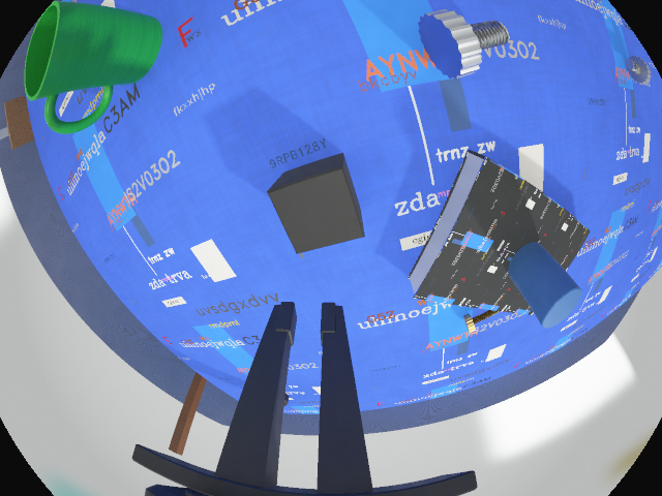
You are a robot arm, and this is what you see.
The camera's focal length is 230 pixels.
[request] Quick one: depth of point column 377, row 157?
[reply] about 16.3 cm
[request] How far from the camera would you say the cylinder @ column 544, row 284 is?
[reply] about 12.7 cm
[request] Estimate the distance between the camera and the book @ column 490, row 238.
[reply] about 16.2 cm
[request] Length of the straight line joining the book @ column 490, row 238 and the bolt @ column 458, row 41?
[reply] about 15.0 cm
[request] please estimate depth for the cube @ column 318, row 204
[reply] about 13.5 cm
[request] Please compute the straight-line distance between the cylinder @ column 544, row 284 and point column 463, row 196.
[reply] about 10.1 cm
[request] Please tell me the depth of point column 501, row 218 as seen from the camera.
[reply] about 15.1 cm
